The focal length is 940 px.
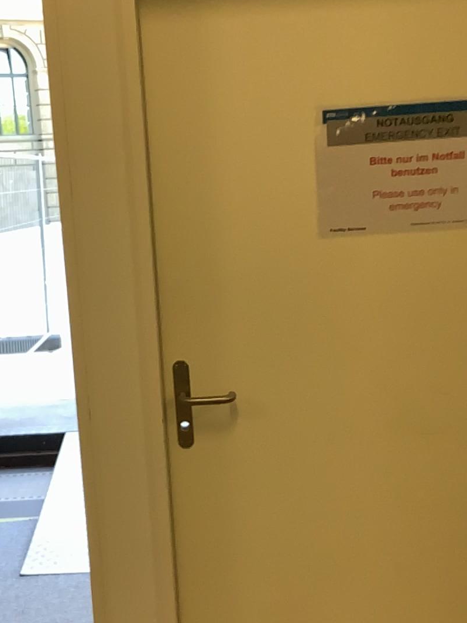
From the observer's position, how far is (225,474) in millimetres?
2271

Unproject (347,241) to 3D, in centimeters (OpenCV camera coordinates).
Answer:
(26, -16, 221)

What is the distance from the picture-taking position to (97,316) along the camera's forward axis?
6.91 feet

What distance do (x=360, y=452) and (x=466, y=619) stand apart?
0.51m

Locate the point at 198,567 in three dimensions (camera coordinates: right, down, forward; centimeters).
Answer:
(-9, 63, 230)

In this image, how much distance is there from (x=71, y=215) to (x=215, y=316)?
1.37 ft

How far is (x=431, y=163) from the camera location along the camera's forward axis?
2.19 meters

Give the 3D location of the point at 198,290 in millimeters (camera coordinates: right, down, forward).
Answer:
(-83, -50, 2201)

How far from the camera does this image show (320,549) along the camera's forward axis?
2.31 metres

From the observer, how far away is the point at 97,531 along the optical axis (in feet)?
7.06

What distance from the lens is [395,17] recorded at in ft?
7.01

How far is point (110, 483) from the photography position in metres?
2.14

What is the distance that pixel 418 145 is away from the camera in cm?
218

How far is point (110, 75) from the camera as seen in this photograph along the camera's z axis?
2.03 meters
